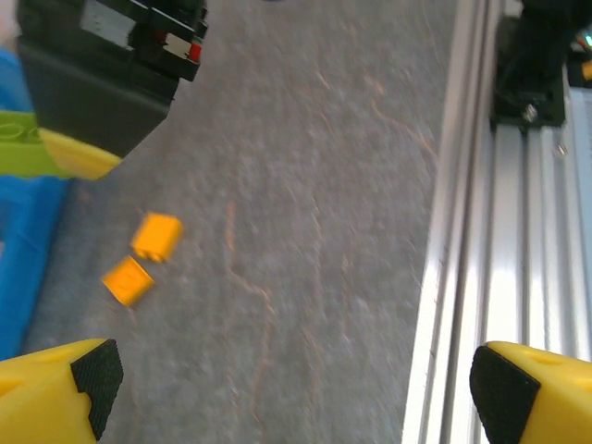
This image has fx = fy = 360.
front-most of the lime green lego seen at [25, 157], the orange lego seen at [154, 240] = The lime green lego.
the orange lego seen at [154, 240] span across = 3.7 cm.
